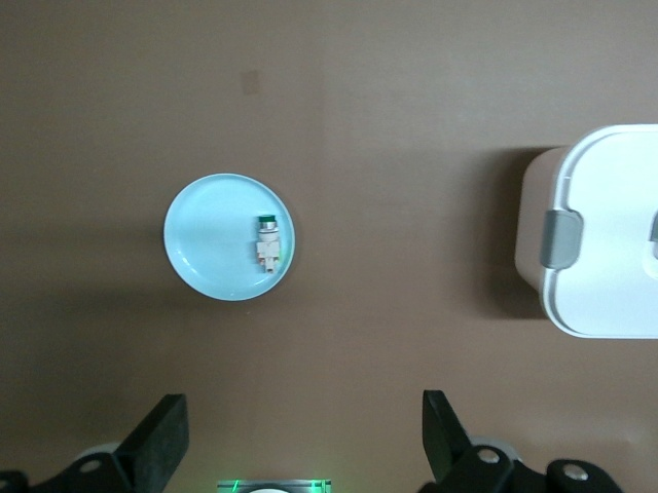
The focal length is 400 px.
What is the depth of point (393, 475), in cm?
68.3
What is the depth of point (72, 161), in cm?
55.7
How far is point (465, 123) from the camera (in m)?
0.547
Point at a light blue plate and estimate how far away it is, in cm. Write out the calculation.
Position in the image: (211, 221)
Edge pixels: (165, 237), (294, 237)
Size in the image = 294 - 165 = 129 px
True size ≈ 18.7 cm
Distance from the camera = focal length * true size / size in the image = 400 * 18.7 / 129 = 58.0 cm
